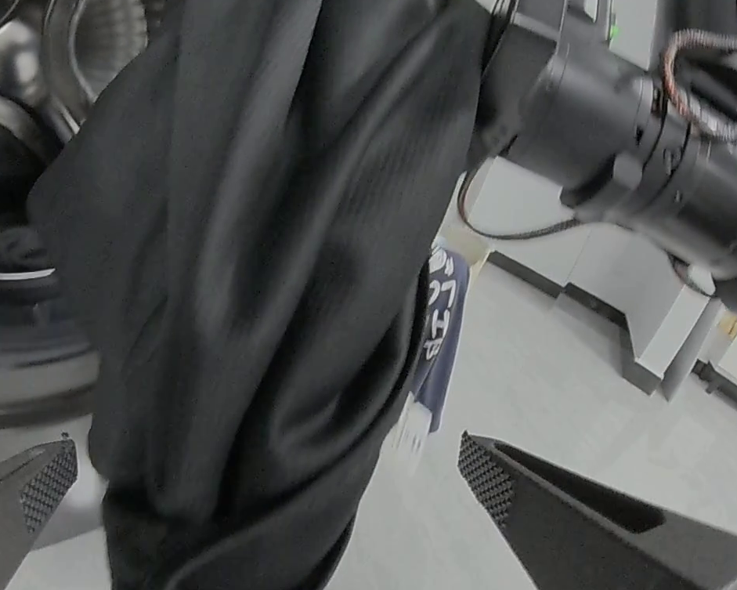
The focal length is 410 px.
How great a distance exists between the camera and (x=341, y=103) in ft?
0.31

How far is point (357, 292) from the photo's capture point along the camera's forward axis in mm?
96

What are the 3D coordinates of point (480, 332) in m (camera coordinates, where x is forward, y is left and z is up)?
(1.462, -0.393, -0.134)

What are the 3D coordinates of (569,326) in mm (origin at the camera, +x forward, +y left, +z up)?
(2011, -995, -168)

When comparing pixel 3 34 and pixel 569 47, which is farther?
pixel 3 34

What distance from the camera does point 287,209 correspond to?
93 mm

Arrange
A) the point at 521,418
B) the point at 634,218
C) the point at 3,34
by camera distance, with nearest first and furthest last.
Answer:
the point at 634,218, the point at 3,34, the point at 521,418

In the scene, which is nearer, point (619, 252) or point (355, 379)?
point (355, 379)

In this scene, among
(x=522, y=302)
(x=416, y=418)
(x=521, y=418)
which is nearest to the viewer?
(x=416, y=418)

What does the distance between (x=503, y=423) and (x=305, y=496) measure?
998 millimetres

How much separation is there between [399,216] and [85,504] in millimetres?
434

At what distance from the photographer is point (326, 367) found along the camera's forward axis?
0.321 ft

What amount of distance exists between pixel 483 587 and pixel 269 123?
708 millimetres

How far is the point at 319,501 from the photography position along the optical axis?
102 millimetres

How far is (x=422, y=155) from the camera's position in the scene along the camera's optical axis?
0.10 meters

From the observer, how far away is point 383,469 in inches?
27.76

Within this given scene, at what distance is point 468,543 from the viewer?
632mm

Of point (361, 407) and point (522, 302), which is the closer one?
point (361, 407)

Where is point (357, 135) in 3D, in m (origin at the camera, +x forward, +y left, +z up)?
(0.093, 0.002, 0.037)

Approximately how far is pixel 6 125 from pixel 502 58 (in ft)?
1.62

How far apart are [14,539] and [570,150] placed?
7.42 inches

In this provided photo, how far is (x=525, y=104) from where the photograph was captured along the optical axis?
118mm

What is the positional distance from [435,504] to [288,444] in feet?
2.24
